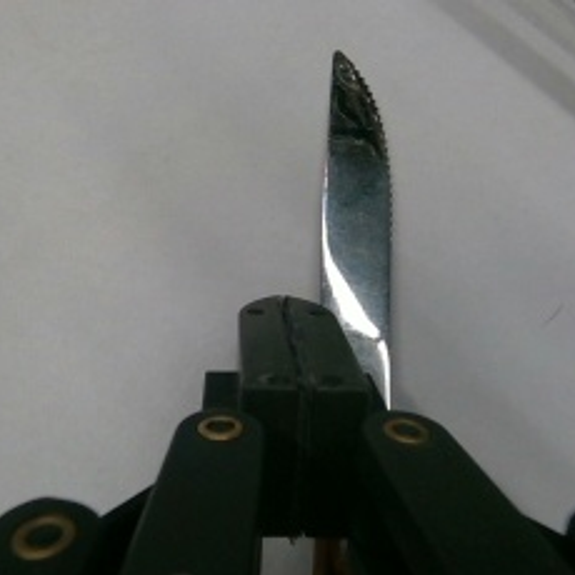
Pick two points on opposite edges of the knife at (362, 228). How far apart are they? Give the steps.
Physical size ≈ 1.6 cm
Edges: (321, 228), (391, 228)
Size in the image = 391 - 321 = 70 px
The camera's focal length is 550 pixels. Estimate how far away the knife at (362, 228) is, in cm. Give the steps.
Distance from the camera = focal length × physical size / size in the image = 550 × 1.6 / 70 = 12.6 cm
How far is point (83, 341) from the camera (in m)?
0.11
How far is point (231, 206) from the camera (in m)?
0.12
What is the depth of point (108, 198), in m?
0.12
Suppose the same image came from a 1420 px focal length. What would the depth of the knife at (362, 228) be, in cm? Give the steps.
Distance from the camera = focal length × physical size / size in the image = 1420 × 1.6 / 70 = 32.5 cm
